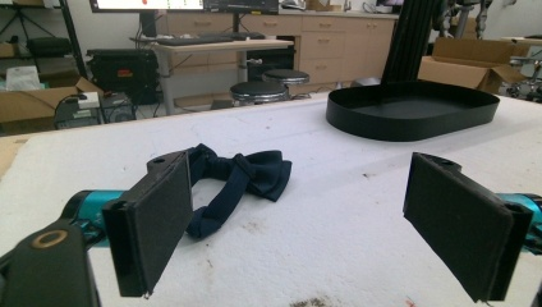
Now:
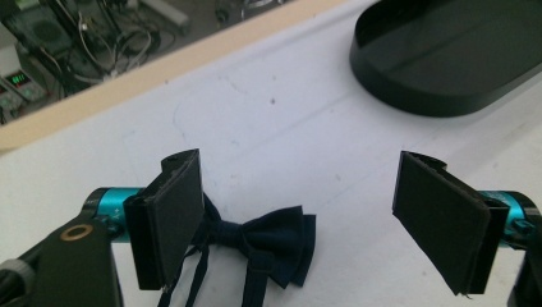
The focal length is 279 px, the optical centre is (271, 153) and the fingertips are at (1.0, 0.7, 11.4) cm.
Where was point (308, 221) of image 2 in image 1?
[285, 164]
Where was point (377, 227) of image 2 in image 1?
[340, 180]
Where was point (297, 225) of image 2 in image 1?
[275, 161]
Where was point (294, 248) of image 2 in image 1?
[272, 173]
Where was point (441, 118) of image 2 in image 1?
[391, 141]
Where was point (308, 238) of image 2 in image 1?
[283, 172]
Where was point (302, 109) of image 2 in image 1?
[288, 131]
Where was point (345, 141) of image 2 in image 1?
[319, 145]
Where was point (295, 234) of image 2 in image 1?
[274, 165]
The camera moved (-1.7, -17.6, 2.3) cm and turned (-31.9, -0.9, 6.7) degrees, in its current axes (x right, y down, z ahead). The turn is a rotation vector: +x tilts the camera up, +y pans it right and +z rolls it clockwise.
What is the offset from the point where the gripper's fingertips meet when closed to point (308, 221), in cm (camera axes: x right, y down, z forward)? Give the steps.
Same point in image 1: (285, 164)
Lens distortion: small
Without the rotation = (285, 164) rotated by (31.9, 0.9, -6.7) degrees = (283, -8)
Disparity in y = -8 - 221 = -229 px
Pixels from centre = -8 - 153 = -161 px
Depth = (focal length * move down - pixels from centre * move ahead) / disparity = (279 * (-17.6) - (-161) * 2.3) / (-229) = (-4910.4 - (-370.3)) / (-229) = -4540.1 / (-229) = 19.8 cm
Right of the camera = (x - centre x) * depth / focal length = (308 - 271) * 19.8 / 279 = 2.6 cm
Down from the camera = (y - centre y) * depth / focal length = (221 - 153) * 19.8 / 279 = 4.8 cm
From the fingertips = (right, down, depth) - fingertips = (2.6, 4.8, 19.8) - (1.0, 0.7, 11.4) = (1.6, 4.1, 8.4) cm
Between the fingers? no
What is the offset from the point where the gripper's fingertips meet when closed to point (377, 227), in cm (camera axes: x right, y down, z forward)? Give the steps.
Same point in image 1: (340, 180)
Lens distortion: small
Without the rotation = (340, 180) rotated by (31.9, 0.9, -6.7) degrees = (346, 5)
Disparity in y = 5 - 227 = -222 px
Pixels from centre = 5 - 153 = -148 px
Depth = (focal length * move down - pixels from centre * move ahead) / disparity = (279 * (-17.6) - (-148) * 2.3) / (-222) = (-4910.4 - (-340.4)) / (-222) = -4570 / (-222) = 20.6 cm
Right of the camera = (x - centre x) * depth / focal length = (377 - 271) * 20.6 / 279 = 7.8 cm
Down from the camera = (y - centre y) * depth / focal length = (227 - 153) * 20.6 / 279 = 5.5 cm
From the fingertips = (right, down, depth) - fingertips = (7.8, 5.5, 20.6) - (1.0, 0.7, 11.4) = (6.8, 4.8, 9.2) cm
Between the fingers? no
